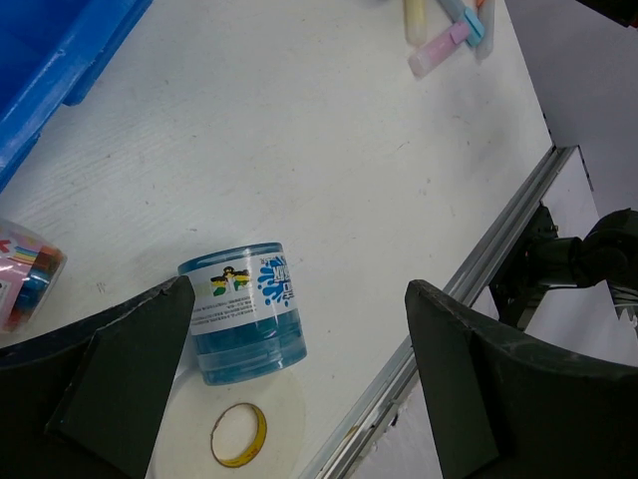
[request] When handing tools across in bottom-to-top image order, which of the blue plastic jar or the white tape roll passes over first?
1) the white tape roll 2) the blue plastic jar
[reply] 1)
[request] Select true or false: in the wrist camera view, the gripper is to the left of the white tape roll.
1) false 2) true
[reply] 1)
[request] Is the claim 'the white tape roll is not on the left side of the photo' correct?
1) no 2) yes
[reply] 1)
